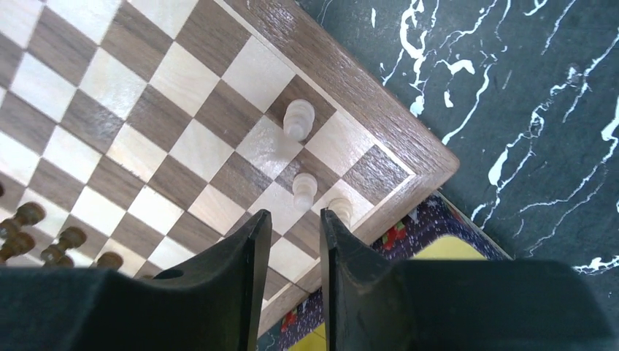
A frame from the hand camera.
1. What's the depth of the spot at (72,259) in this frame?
24.0 cm
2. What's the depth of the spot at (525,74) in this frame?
19.2 cm
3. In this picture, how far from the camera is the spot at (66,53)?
17.4 cm
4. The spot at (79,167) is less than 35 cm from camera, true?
yes
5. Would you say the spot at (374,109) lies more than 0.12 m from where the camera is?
yes
